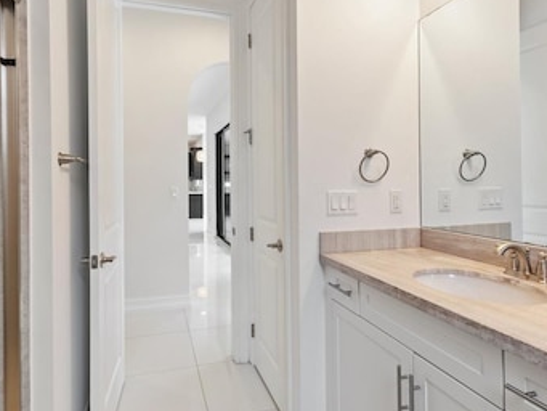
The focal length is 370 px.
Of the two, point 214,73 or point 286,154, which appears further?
point 214,73

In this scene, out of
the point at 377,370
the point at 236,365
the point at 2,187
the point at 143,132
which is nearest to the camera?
the point at 2,187

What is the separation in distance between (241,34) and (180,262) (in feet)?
7.04

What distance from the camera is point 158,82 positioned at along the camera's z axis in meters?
3.25

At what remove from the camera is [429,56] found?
5.84ft

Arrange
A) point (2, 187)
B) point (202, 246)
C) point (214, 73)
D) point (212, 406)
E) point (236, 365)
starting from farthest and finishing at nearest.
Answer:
1. point (202, 246)
2. point (214, 73)
3. point (236, 365)
4. point (212, 406)
5. point (2, 187)

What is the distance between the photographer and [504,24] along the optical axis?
1512 mm

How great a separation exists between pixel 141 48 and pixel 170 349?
248 cm

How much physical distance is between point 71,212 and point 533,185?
6.03 feet

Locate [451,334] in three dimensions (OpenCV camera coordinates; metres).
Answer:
(0.47, 0.33, 1.07)

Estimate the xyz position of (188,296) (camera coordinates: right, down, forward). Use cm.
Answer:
(-83, 84, 363)

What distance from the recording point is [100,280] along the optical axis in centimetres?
156

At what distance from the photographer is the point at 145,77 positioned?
126 inches

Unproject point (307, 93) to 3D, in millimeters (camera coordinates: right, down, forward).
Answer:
(140, -500, 1613)

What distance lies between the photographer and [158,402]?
82.9 inches

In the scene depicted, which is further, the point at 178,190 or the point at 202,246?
the point at 202,246

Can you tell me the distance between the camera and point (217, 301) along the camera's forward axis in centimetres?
380

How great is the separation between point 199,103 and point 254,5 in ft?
13.8

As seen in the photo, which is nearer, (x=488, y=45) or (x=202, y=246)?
(x=488, y=45)

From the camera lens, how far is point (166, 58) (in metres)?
3.24

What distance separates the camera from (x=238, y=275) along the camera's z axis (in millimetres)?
2488

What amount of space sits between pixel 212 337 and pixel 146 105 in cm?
205

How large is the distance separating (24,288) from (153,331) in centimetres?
191
